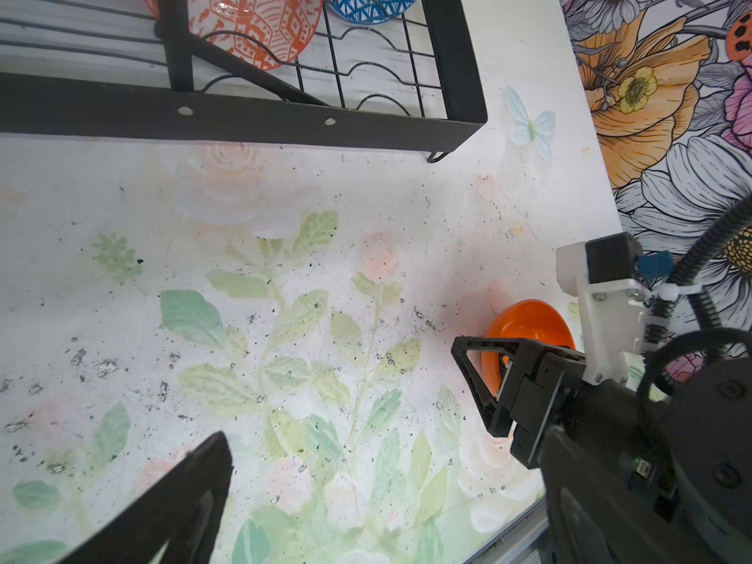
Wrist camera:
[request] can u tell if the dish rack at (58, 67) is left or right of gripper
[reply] left
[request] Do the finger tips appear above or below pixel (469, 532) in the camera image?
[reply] above
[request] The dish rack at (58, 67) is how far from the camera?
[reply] 8.6 inches
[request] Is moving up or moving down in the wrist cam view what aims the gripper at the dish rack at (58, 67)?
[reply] up
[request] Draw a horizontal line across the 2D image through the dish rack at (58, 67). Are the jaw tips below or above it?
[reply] below
